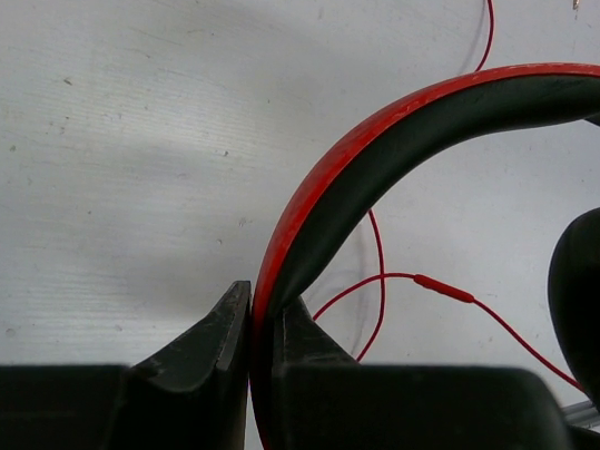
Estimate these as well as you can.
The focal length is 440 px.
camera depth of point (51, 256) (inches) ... 8.8
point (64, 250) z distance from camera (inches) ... 8.9
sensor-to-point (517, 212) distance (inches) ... 18.5
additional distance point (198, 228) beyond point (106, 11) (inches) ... 1.7
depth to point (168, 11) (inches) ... 9.7
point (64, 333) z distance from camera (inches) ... 9.1
